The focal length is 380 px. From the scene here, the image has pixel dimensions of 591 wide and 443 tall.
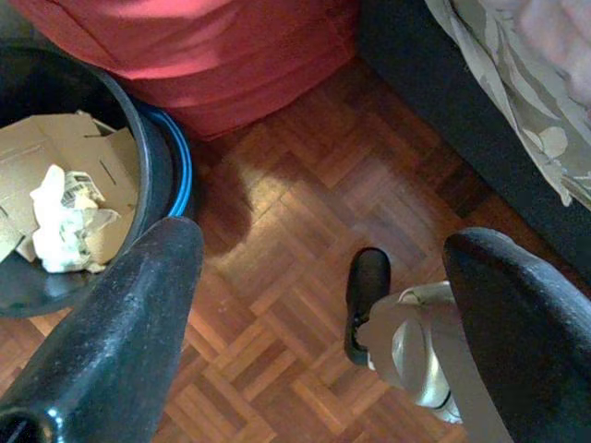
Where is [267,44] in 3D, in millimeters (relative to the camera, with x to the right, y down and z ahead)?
(-35, -209, 439)

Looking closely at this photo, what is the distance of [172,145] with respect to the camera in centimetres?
47.0

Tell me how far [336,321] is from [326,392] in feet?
0.41

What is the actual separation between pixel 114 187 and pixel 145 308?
0.48 meters

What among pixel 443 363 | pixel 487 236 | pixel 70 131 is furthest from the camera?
pixel 70 131

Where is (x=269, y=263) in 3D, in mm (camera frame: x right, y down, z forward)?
(-49, 74, 649)

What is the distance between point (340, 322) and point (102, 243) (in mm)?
394

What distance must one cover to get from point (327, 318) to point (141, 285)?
0.60 m

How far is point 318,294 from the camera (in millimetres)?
642

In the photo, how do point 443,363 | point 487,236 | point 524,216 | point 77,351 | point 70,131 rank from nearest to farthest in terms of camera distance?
point 77,351, point 487,236, point 443,363, point 70,131, point 524,216

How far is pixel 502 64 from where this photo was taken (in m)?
0.36

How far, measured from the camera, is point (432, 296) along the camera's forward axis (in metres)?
0.30

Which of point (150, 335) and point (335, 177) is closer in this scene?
point (150, 335)

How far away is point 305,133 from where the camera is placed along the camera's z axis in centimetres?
64.4

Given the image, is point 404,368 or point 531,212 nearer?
point 404,368

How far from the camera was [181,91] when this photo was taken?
0.43 meters

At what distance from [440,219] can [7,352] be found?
811 millimetres

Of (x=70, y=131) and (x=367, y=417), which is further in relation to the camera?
(x=367, y=417)

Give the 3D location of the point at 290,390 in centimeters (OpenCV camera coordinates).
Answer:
(-1.2, 29.5, 64.3)

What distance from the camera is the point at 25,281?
1.515 ft

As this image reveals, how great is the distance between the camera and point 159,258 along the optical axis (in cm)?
7.4

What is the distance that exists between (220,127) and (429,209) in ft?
1.22

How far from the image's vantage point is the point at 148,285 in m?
0.07
